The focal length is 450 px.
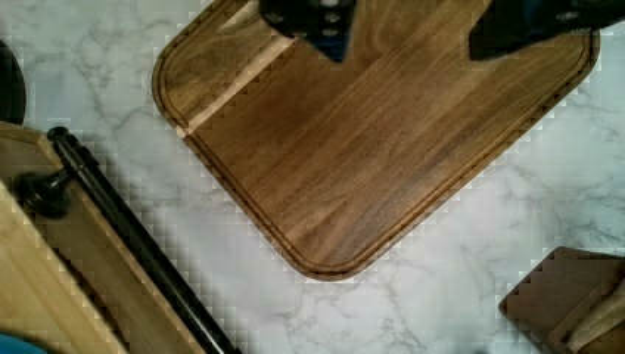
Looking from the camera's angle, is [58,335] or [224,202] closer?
[58,335]

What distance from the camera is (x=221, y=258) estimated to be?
0.48 meters

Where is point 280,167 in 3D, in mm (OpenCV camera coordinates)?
(-40, -5, 465)

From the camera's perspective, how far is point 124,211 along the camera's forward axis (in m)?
0.40

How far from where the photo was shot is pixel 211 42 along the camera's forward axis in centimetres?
48.5

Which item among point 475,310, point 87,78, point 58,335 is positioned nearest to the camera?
point 58,335

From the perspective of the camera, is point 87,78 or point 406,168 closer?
point 406,168

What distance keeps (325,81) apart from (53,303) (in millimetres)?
310

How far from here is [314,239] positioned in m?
0.46

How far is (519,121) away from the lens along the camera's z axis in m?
0.45

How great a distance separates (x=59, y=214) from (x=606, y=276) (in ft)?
1.50

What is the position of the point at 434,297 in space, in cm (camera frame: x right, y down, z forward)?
(11.5, 12.5, 45.6)

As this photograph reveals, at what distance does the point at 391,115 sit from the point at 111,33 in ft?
1.06

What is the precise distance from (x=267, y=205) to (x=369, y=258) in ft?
0.38

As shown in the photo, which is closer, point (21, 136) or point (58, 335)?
point (58, 335)

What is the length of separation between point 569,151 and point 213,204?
36.8cm

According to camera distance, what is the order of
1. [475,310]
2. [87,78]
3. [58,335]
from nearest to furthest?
[58,335], [475,310], [87,78]

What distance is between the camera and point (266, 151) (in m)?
0.47

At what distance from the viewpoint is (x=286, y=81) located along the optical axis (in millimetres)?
472

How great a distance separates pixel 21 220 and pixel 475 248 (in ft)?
1.33

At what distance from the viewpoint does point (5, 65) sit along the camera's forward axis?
1.610ft

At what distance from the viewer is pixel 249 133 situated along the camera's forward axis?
0.47 m

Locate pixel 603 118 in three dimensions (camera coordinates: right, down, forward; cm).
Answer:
(28.4, -5.3, 45.6)
